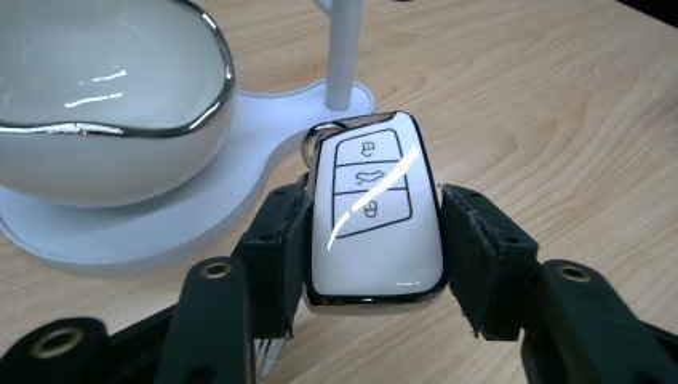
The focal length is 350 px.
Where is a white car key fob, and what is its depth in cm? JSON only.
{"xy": [374, 266], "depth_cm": 8.5}
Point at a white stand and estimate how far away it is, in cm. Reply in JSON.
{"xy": [130, 239], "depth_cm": 19.3}
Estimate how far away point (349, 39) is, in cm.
22.3
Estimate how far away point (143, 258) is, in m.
0.19
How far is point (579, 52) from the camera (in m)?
0.37
